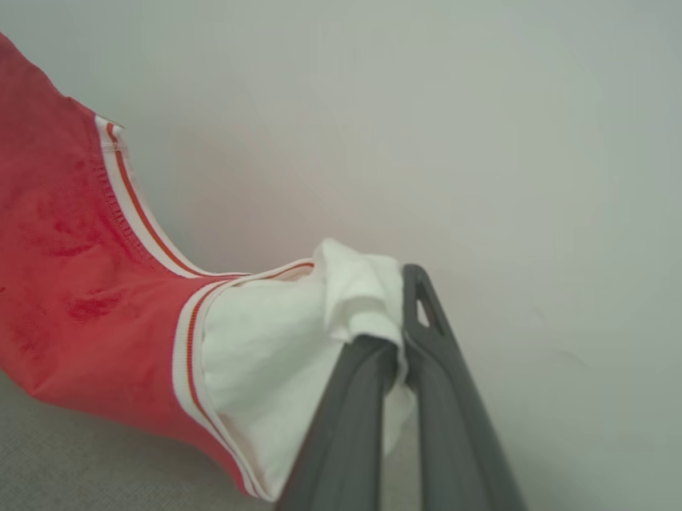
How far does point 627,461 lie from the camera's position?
1.260 ft

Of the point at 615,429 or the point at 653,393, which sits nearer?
the point at 653,393

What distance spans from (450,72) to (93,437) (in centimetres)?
36.7

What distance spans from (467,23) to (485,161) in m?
0.111

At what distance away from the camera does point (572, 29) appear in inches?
10.31

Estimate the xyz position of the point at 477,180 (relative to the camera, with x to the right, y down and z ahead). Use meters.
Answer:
(0.123, -0.069, 0.339)

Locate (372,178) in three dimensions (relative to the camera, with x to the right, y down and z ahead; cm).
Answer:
(3.2, -7.7, 38.6)

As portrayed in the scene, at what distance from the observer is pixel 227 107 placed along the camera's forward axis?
1.403 feet

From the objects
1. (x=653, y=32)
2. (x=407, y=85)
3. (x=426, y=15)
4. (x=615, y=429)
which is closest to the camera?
(x=653, y=32)

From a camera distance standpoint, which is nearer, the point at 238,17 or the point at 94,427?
the point at 94,427

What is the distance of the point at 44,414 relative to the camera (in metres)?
0.264

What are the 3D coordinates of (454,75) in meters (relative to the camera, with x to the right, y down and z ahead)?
(0.094, -0.151, 0.313)

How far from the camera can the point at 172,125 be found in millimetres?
472

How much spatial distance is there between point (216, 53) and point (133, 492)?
38.1cm

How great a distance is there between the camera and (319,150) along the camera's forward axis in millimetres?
399

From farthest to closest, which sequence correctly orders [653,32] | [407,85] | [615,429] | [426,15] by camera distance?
1. [615,429]
2. [407,85]
3. [426,15]
4. [653,32]

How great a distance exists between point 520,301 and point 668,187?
0.160m

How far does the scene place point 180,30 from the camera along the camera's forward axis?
0.416 m

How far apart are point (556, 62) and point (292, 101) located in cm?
24.0

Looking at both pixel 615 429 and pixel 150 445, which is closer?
pixel 150 445

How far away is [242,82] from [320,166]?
0.115 meters

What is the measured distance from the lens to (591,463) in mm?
406

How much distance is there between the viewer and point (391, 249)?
1.336ft
